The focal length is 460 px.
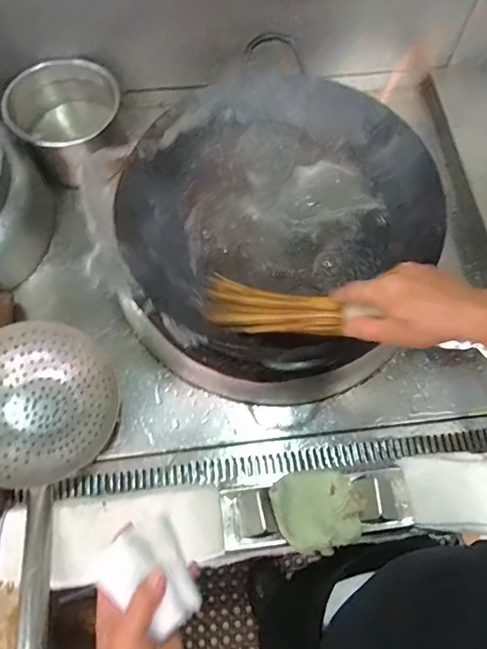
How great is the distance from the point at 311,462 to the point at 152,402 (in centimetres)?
27.4

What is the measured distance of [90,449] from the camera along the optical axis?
26.37 inches

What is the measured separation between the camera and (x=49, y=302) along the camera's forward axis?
837 mm

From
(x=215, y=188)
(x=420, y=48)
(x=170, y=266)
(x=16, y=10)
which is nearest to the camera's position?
(x=170, y=266)

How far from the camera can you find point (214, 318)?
594 mm

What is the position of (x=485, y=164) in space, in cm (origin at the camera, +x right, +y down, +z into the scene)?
(44.3, -29.1, 84.3)

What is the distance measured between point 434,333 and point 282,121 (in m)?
0.48

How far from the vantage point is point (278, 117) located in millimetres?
759

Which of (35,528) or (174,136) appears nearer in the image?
(35,528)

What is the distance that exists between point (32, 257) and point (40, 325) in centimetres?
22.6

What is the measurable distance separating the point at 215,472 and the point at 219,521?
0.11m

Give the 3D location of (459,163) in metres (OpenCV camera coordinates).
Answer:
(0.416, -0.308, 0.889)

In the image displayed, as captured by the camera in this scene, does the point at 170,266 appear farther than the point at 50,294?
No

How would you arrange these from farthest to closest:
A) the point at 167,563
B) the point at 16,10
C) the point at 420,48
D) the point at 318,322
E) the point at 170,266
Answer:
1. the point at 420,48
2. the point at 16,10
3. the point at 170,266
4. the point at 318,322
5. the point at 167,563

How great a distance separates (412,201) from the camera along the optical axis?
65.9 centimetres

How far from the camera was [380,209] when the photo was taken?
692mm

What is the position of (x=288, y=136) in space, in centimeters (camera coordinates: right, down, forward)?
(7.4, -30.5, 76.2)

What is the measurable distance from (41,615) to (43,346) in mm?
361

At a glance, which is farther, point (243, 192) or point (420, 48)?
point (420, 48)

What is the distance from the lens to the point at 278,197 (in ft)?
2.44

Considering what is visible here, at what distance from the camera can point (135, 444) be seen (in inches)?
28.55

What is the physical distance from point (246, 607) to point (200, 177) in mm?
605

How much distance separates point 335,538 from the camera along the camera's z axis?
0.59 m
